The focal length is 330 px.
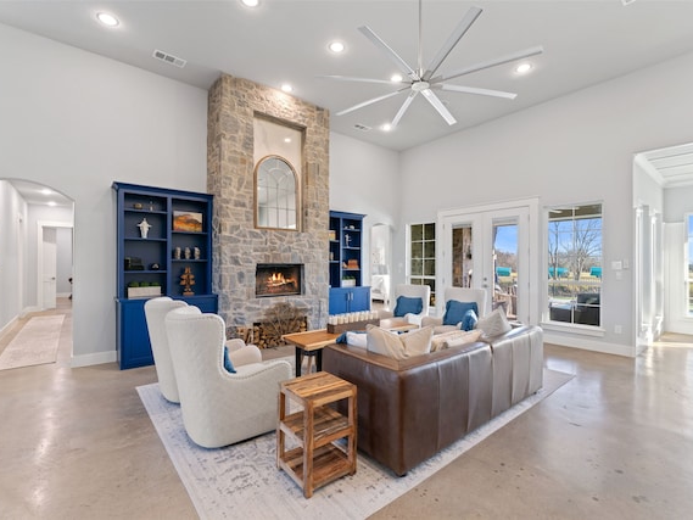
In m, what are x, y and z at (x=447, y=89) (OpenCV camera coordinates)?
(0.96, -1.61, 3.08)

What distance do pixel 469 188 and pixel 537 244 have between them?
1.80 meters

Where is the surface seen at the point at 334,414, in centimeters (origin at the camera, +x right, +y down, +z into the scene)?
(-8, 105, 222)

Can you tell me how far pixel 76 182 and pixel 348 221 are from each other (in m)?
4.58

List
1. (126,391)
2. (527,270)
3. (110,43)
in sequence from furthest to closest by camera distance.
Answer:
(527,270) > (110,43) > (126,391)

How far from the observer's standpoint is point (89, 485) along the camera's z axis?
2.06 m

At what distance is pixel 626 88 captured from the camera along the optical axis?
187 inches

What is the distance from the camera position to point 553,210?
18.4 ft

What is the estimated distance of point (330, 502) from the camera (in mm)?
1865

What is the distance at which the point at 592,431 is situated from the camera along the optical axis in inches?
104

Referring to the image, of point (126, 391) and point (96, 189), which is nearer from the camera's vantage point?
point (126, 391)

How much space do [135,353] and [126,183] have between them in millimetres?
2324

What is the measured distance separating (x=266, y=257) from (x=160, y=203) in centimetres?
174

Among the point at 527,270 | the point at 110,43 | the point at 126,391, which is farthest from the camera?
the point at 527,270

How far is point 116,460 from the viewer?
7.55 ft

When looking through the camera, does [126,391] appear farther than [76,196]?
No

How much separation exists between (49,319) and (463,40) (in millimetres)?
9734

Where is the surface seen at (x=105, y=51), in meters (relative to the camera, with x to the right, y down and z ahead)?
(-3.23, -2.79, 4.47)

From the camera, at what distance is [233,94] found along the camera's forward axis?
5016mm

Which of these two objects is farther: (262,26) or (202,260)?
(202,260)

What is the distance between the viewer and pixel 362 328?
12.8 ft

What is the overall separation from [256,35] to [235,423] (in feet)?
14.1

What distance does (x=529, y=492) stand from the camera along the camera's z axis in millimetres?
1955
